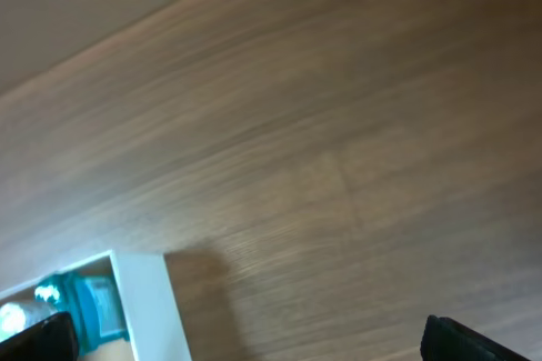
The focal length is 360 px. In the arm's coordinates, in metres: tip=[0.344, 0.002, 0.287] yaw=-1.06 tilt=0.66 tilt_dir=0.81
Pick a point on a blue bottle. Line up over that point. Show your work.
Blue bottle: at (82, 296)
Spot straight below the gripper: (322, 286)
Gap right in the picture: about -0.212 m
Gap up in the picture: about -0.008 m
Picture right, in the arm's axes = (cos(yaw), sin(yaw)) = (cos(-1.06), sin(-1.06)) = (0.489, -0.872)
Picture up, in the arm's axes = (-sin(yaw), cos(yaw)) = (0.872, 0.489)
Move = gap right * picture right + gap up * picture up = -0.212 * (0.489, -0.872) + (-0.008) * (0.872, 0.489) = (-0.111, 0.181) m
New position = tip + move = (0.344, 0.002) + (-0.111, 0.181) = (0.233, 0.183) m
Length of the move = sqrt((-0.111)^2 + 0.181^2) = 0.212 m
Already lined up (within 0.02 m)? 0.212 >= 0.02, so no
